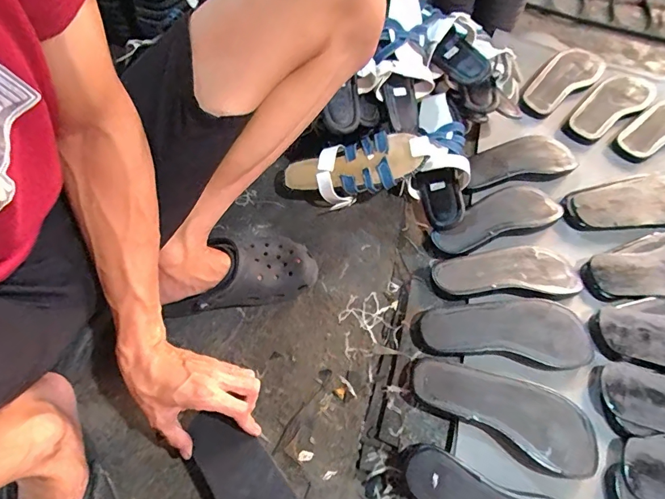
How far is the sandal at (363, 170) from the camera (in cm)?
66.4
